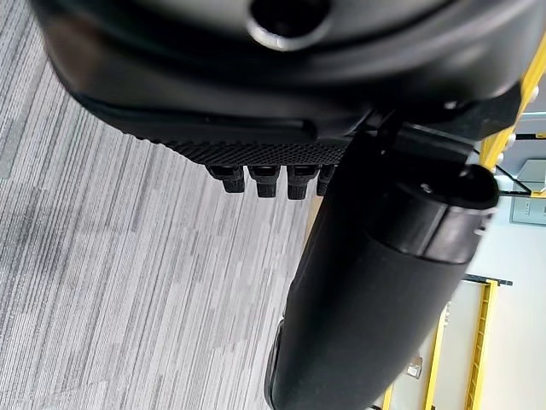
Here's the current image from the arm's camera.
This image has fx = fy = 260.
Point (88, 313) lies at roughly 62 cm from the camera.
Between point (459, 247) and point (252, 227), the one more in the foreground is point (459, 247).
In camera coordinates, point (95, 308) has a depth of 64 cm.
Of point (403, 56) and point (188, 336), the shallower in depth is point (403, 56).
